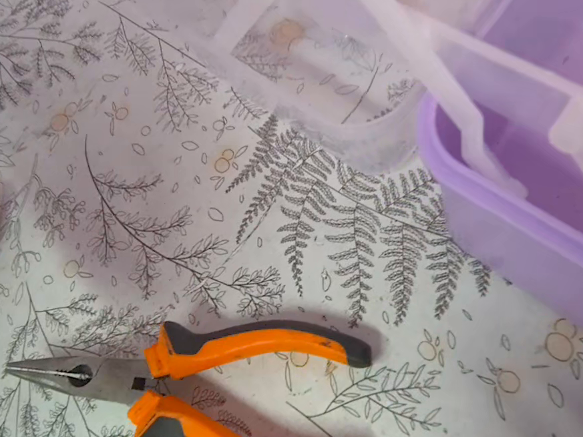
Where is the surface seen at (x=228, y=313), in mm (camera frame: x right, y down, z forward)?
(-28, 43, 216)

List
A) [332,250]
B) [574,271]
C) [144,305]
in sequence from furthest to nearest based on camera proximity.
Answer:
[144,305] → [332,250] → [574,271]

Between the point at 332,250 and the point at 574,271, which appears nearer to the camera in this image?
the point at 574,271

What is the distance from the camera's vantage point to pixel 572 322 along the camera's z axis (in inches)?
6.36

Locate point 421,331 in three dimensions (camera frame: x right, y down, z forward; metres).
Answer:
(0.056, 0.045, 0.182)

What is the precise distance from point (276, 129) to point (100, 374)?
139mm

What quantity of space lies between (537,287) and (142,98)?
0.782ft

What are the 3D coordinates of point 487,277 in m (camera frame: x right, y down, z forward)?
(0.085, 0.024, 0.182)

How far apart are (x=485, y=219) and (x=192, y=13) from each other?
0.773ft

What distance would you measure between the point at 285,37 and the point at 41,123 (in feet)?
0.520

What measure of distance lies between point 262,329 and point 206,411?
0.154 ft

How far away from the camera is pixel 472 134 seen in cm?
12.7

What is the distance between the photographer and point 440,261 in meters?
0.191

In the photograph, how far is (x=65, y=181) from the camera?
11.08 inches

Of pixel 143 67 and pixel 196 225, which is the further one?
pixel 143 67

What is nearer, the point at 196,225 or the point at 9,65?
the point at 196,225

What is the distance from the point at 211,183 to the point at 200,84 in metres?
0.063

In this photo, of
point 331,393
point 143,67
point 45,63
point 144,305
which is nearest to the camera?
point 331,393

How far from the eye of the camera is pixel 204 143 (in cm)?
26.0

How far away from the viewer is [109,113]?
0.956 ft

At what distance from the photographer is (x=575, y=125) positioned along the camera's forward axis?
0.326ft

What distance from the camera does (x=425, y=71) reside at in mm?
124

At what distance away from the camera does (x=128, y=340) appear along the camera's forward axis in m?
0.228
